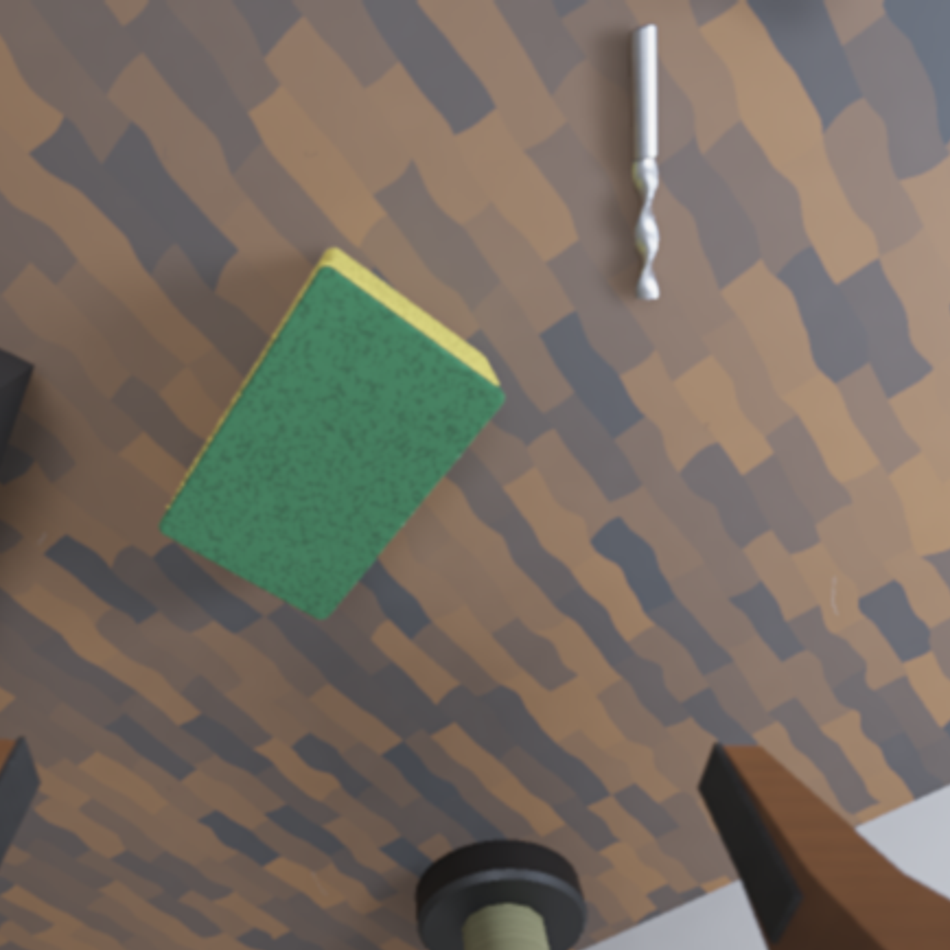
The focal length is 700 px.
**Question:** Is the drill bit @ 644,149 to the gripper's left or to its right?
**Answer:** Right.

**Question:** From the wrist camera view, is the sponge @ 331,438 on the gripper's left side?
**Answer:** Yes.

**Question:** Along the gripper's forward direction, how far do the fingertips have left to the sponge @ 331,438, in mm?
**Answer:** 117 mm.

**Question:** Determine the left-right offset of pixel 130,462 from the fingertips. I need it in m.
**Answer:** 0.090 m left.

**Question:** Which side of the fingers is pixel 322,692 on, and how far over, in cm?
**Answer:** 2.3 cm left.

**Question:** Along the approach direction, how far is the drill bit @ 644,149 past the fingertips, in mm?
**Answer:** 154 mm.

